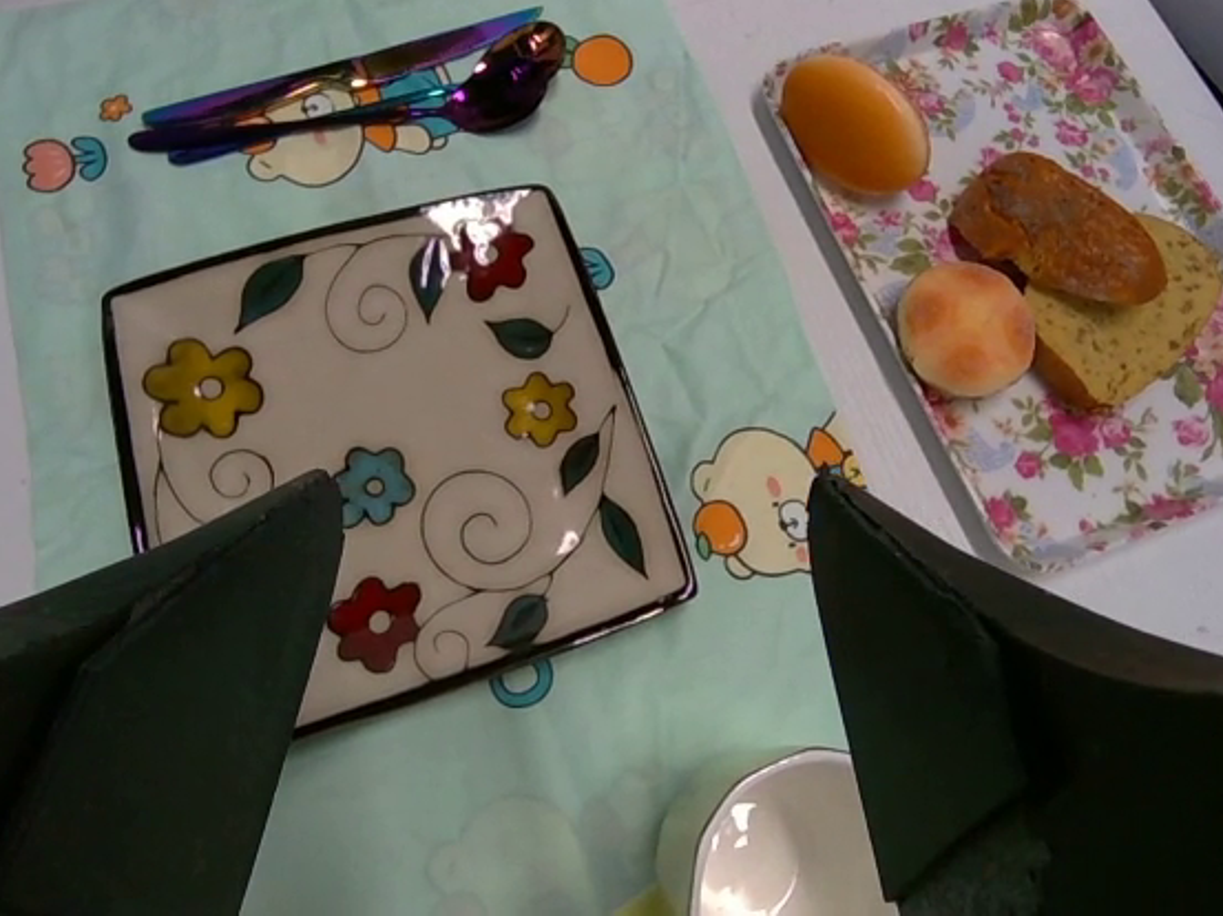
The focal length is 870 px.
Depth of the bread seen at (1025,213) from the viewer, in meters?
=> 0.418 m
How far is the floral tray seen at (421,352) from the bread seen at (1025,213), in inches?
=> 11.7 in
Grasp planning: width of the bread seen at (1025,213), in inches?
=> 2.0 in
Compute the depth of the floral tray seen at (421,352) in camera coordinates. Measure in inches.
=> 15.6 in
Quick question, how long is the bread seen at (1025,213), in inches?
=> 4.0 in
